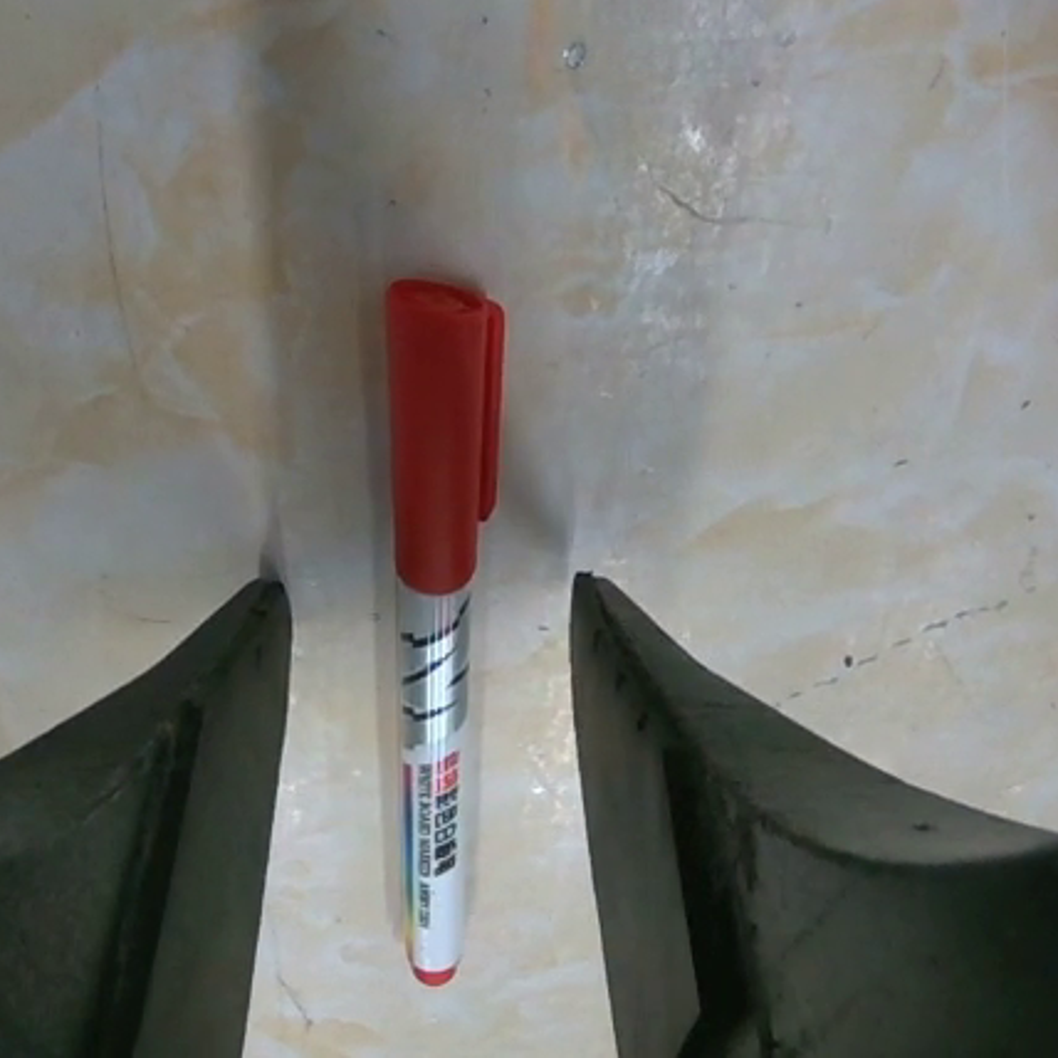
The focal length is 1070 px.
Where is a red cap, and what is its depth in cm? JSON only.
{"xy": [443, 317], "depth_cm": 12.2}
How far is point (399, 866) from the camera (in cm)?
19.2
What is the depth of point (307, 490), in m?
0.142
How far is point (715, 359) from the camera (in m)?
0.138
